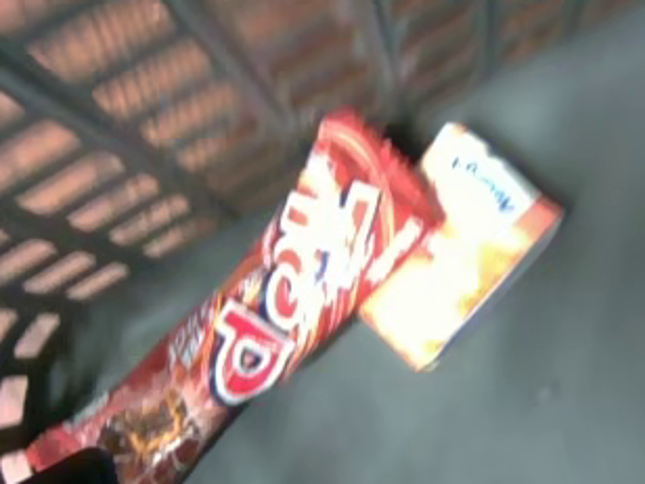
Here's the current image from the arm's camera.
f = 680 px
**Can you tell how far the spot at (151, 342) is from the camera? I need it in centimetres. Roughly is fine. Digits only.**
28

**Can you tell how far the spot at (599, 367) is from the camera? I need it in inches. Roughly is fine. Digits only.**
10

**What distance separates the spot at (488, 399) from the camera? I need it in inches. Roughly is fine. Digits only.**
10

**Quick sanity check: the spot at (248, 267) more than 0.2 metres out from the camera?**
yes

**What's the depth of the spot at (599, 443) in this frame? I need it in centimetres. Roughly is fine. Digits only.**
25

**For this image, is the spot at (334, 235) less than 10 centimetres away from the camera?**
no

